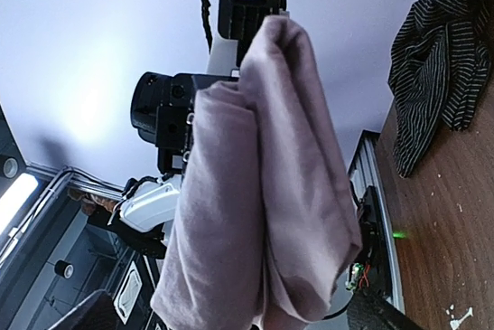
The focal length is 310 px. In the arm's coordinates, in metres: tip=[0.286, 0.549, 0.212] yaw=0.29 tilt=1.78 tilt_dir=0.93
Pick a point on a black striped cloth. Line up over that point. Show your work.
Black striped cloth: pixel (438, 57)
Going straight down, the gripper lands at: (231, 310)
Gap right in the picture ≈ 0.241 m
Gap up in the picture ≈ 0.061 m
Picture right, in the arm's axes = (cos(yaw), sin(yaw)) = (cos(0.29), sin(0.29)) = (0.958, 0.286)
Picture up, in the arm's axes = (-sin(yaw), cos(yaw)) = (-0.286, 0.958)
Move = gap right × picture right + gap up × picture up = 0.241 × (0.958, 0.286) + 0.061 × (-0.286, 0.958) = (0.213, 0.127) m
Goal = tip + move = (0.286, 0.549) + (0.213, 0.127) = (0.499, 0.676) m
Distance to move = √(0.213² + 0.127²) = 0.248 m
Already lined up (within 0.02 m)? 0.248 ≥ 0.02, so no
